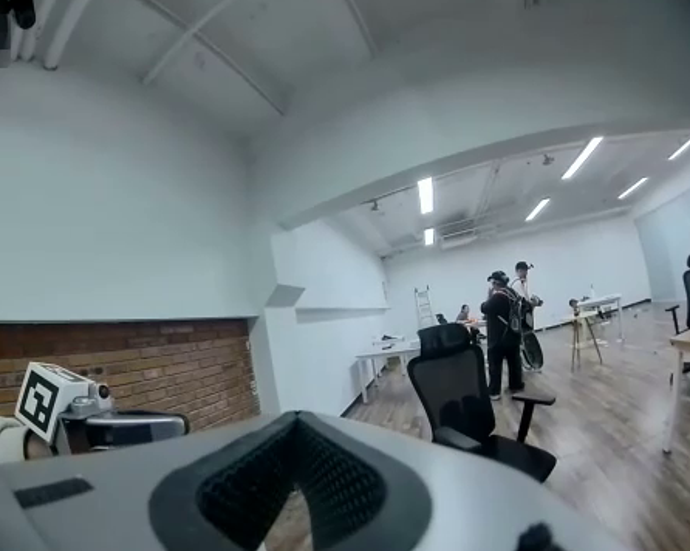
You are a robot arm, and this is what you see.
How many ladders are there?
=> There is one ladder, by the far wall.
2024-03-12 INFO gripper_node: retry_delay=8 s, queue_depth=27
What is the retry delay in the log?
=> The log gives a retry delay of 8 s.
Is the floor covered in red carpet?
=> No, it looks like wood.
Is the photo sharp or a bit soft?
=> The photo looks a bit soft, especially in the background.
Of pixel (155, 420) and the office chair located at (475, 396), which is a longer way from the camera? Use a full sentence.
=> Ranking pixel (155, 420) and the office chair located at (475, 396) by depth, the farther comes out as the office chair located at (475, 396).
Find the distance between pixel (421, 277) and the camera. Use a full sentence.
=> Judging by eye, pixel (421, 277) is 6.77 m from the camera.
Check whether the distance from the camera to pixel (319, 324) exceeds 2 m.
=> Yes
depth of pixel (268, 181)
Use a full sentence.
=> The distance from the camera to pixel (268, 181) is 1.91 m.
